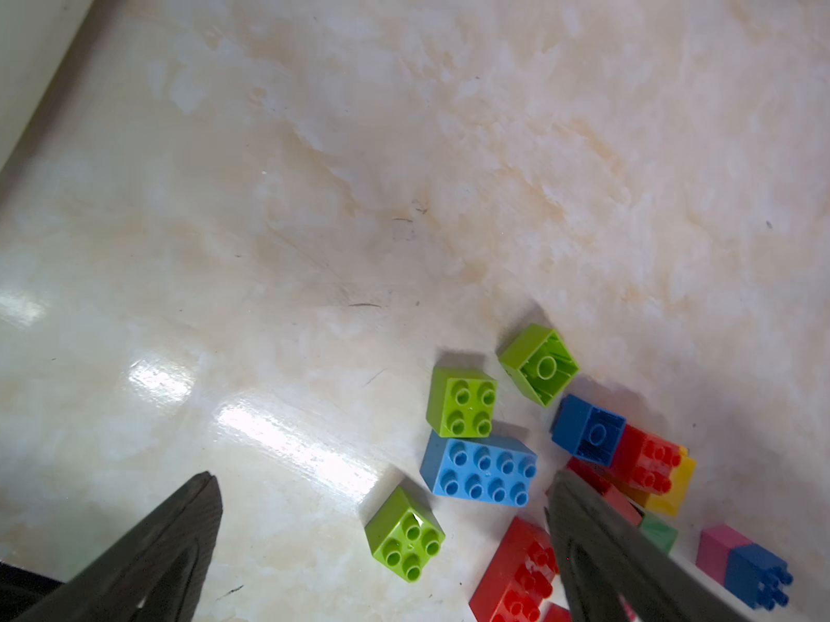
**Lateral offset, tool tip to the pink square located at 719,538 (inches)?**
10.9in right

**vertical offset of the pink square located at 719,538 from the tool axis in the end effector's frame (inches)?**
8.0in down

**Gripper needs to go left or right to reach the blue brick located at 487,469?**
Right

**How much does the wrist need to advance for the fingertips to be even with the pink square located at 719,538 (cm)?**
10.7cm

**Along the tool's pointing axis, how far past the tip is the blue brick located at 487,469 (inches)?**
2.8in

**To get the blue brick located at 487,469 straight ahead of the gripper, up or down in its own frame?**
Down

